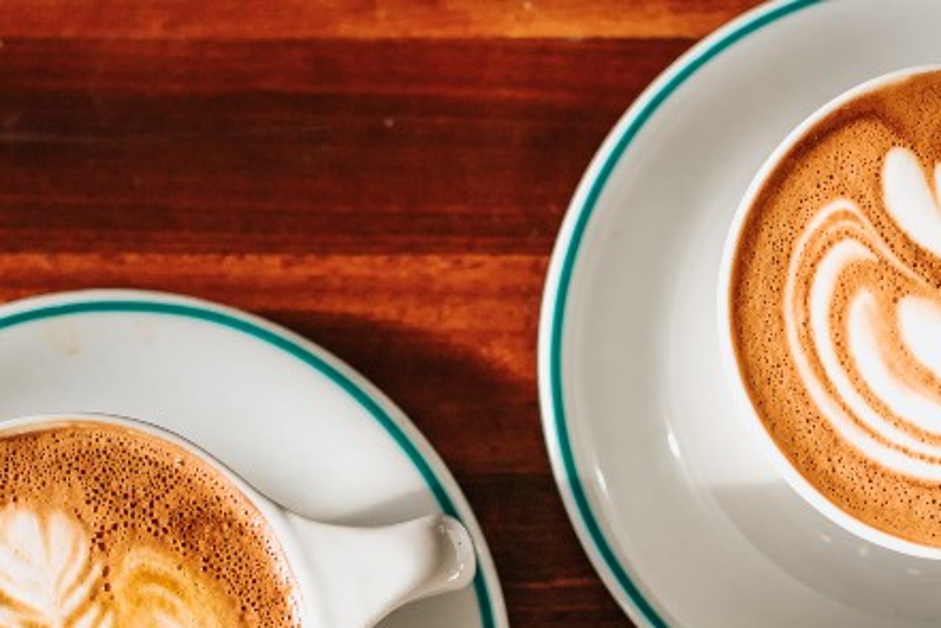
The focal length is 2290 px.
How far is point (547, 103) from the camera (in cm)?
47.3
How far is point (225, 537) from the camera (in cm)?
41.8
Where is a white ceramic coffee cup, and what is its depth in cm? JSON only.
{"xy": [323, 601], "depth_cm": 40.4}
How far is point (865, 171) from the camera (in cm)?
43.8
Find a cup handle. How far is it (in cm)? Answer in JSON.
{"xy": [374, 573], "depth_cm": 40.4}
